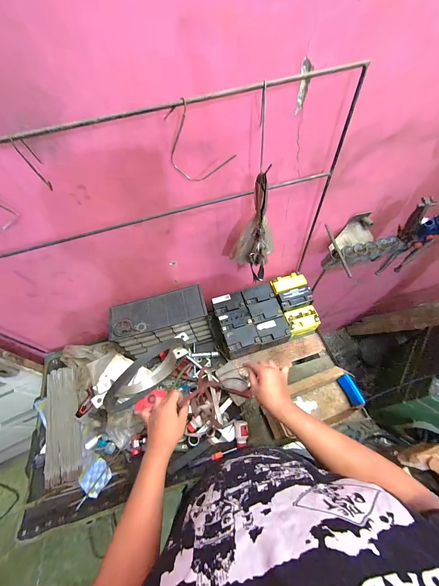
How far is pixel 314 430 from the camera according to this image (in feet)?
1.484

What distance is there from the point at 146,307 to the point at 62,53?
559mm

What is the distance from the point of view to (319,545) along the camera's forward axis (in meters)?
0.204

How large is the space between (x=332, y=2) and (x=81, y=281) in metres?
0.764

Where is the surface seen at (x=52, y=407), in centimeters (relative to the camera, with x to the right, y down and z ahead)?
(-54.6, 37.5, 76.1)

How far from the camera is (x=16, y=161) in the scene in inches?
15.62

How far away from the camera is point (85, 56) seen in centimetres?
33.2

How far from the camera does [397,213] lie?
2.490 feet

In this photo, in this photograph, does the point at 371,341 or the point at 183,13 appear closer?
the point at 183,13

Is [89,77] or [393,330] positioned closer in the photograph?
[89,77]

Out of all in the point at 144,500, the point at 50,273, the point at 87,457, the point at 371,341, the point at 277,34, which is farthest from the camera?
the point at 371,341

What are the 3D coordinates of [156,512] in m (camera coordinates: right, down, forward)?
(-0.112, 0.392, 0.416)

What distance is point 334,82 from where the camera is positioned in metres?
0.429

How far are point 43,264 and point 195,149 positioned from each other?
0.470 metres

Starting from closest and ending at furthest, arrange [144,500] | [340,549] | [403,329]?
[340,549] < [144,500] < [403,329]

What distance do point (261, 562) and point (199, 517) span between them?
0.110 m

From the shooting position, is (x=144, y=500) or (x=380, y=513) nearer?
(x=380, y=513)

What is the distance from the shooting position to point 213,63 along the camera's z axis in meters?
0.370

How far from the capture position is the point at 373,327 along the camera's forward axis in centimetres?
140.0

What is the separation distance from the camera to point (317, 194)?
628mm

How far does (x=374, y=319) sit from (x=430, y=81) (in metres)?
1.184

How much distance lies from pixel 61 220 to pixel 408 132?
33.26 inches

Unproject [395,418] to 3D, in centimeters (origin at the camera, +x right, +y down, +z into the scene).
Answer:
(94.1, 67.1, 124.3)
